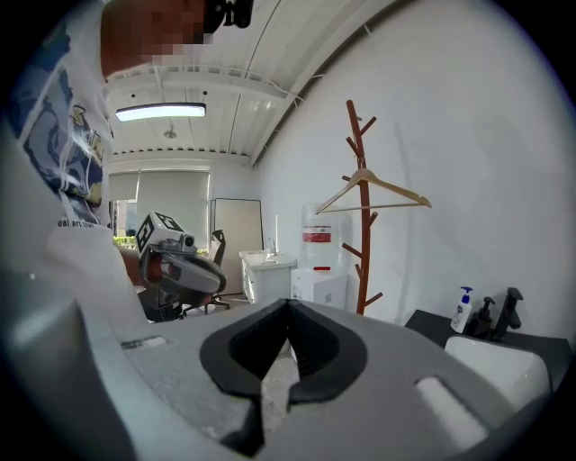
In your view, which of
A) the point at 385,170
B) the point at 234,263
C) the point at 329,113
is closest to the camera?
the point at 385,170

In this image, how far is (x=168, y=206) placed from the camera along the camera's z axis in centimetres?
229.8

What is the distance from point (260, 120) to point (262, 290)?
247.3 centimetres

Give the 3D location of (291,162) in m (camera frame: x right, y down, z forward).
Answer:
(0.021, -0.857, 1.585)

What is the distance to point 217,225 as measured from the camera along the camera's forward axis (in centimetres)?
233.1

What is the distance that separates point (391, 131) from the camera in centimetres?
53.7

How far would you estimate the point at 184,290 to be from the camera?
7.18 inches

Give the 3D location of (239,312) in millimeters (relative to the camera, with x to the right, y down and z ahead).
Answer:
(-32, 53, 78)

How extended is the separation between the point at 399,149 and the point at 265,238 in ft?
7.627

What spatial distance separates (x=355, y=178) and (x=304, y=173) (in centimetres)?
95.5

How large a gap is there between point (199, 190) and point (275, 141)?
1930mm

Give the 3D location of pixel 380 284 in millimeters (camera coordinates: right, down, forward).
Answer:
(506, 299, 649)

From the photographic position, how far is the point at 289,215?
165.7 cm

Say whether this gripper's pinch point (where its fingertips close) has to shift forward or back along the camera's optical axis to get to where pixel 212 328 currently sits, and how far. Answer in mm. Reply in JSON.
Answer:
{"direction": "back", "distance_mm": 49}

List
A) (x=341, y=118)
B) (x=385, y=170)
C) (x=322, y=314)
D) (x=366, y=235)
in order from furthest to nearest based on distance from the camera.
(x=341, y=118)
(x=385, y=170)
(x=366, y=235)
(x=322, y=314)

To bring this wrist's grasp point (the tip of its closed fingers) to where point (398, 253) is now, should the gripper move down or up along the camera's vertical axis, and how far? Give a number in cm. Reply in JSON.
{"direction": "down", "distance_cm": 5.8}

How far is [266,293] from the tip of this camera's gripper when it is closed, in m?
1.398

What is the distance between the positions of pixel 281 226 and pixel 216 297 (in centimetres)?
155.3

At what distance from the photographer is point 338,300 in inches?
32.34

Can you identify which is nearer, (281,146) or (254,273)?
(254,273)

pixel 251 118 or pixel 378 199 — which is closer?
pixel 378 199

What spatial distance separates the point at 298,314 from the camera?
90 millimetres

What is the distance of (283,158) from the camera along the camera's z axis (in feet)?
5.873

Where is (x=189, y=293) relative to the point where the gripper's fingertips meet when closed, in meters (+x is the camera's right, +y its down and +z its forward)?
(-0.161, 0.051, 0.080)

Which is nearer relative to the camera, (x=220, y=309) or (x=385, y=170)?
(x=385, y=170)

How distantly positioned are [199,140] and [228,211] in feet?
5.144

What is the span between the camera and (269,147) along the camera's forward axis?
231.5 centimetres
